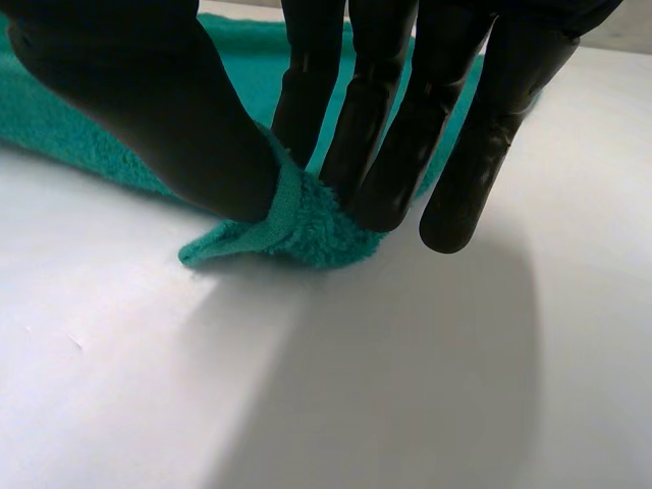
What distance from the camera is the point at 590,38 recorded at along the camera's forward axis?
54.5cm

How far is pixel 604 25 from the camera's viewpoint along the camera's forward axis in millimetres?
531

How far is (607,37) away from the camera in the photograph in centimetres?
53.7

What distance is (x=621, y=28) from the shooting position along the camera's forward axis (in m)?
0.53
